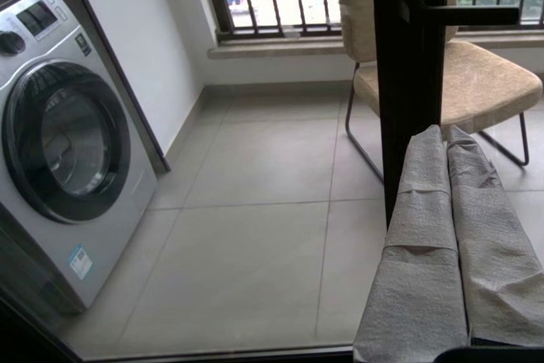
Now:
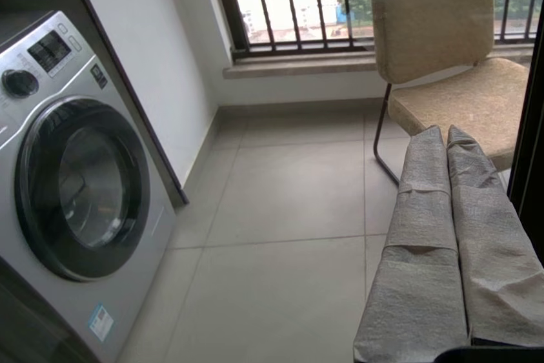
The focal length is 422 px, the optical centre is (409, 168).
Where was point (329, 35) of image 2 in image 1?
[308, 19]
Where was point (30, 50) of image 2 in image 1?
[18, 16]
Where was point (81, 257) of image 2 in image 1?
[65, 203]
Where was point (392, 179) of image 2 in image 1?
[362, 155]
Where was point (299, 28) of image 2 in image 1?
[280, 12]
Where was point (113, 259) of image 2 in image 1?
[94, 207]
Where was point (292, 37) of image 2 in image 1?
[273, 21]
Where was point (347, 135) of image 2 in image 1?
[323, 114]
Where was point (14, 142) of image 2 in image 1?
[0, 95]
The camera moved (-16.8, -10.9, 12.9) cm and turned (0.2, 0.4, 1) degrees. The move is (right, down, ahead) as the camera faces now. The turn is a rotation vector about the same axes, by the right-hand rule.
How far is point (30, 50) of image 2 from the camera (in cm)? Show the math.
Match in image 1: (18, 16)
Lens distortion: too large to triangulate
Depth: about 97.8 cm
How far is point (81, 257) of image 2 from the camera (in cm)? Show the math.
Match in image 1: (65, 203)
Lens distortion: too large to triangulate
Depth: about 105.0 cm
